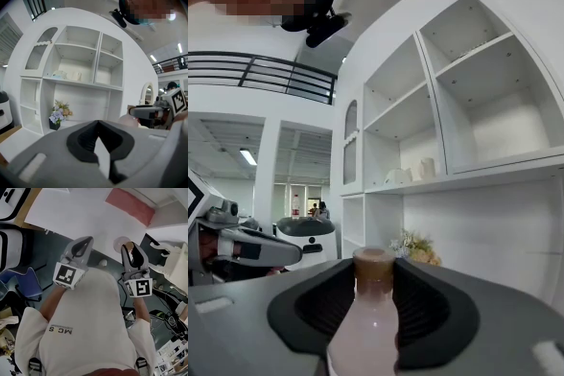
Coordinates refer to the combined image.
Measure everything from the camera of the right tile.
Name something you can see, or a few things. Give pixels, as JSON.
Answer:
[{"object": "small container", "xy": [361, 332]}]

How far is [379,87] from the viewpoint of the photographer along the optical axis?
740 mm

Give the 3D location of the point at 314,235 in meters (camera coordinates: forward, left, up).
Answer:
(1.108, 0.510, -0.389)

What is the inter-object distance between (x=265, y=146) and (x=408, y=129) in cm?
176.1

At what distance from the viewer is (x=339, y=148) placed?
168.3 cm

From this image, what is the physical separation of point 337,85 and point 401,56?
6.248ft

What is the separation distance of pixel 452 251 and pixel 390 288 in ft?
1.875

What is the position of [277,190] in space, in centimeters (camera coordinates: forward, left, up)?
(506.8, 385.3, -8.2)

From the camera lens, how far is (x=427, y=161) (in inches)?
19.02

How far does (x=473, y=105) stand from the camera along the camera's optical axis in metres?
0.454

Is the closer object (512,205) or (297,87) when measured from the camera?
(512,205)

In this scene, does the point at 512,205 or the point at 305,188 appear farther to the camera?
the point at 305,188

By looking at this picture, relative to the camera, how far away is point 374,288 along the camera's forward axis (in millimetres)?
93

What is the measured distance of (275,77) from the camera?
168.5 cm

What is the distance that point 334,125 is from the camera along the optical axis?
1948mm

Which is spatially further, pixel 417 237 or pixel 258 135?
pixel 258 135

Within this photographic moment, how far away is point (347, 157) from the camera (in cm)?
83.0

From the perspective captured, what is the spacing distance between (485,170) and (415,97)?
359 mm
